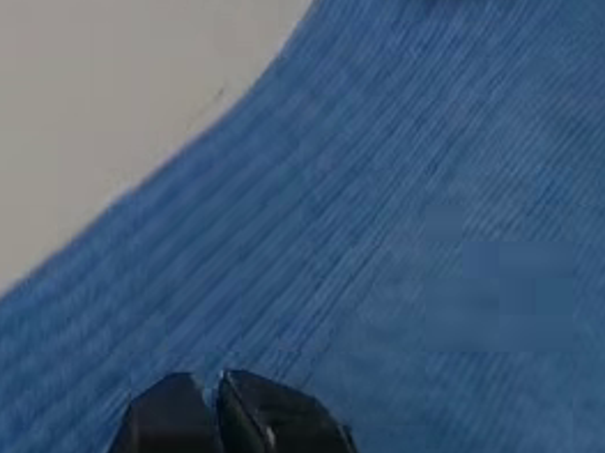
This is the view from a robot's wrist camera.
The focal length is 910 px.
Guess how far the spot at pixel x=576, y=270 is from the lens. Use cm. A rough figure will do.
roughly 12 centimetres

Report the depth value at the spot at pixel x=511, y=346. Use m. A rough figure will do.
roughly 0.11 metres

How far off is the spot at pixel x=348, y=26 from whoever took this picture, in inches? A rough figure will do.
roughly 6 inches

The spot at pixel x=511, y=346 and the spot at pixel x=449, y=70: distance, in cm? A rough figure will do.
roughly 5 centimetres

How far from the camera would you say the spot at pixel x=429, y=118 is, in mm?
roughly 138 millimetres

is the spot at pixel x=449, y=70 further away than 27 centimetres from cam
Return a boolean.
false

